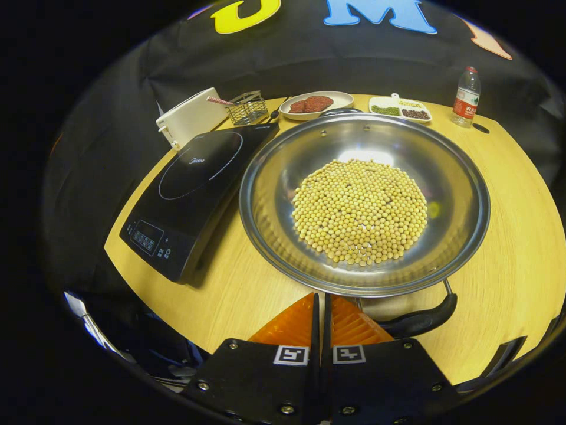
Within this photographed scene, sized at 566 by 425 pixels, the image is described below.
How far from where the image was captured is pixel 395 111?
1.157 ft

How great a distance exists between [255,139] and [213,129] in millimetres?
357

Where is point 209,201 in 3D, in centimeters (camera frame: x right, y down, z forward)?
(-10.8, -1.8, 25.9)

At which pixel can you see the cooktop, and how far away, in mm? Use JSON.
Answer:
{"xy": [200, 177], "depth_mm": 302}

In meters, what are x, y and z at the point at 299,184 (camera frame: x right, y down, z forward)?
(0.022, -0.044, 0.258)

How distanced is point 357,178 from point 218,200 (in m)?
0.195

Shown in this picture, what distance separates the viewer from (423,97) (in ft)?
1.236

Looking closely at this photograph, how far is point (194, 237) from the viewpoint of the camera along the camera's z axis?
0.225m

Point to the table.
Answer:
[507,195]

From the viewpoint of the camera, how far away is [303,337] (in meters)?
0.079

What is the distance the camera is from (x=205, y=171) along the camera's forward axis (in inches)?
12.19

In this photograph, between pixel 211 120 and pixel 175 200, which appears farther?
pixel 211 120

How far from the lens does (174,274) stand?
199mm

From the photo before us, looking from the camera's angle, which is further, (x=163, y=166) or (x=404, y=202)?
(x=163, y=166)

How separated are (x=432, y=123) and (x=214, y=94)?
26.05 inches

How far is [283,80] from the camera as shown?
545 mm

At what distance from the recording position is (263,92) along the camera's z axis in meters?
0.621

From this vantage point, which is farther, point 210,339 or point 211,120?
point 211,120

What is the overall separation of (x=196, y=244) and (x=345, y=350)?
21.3 cm
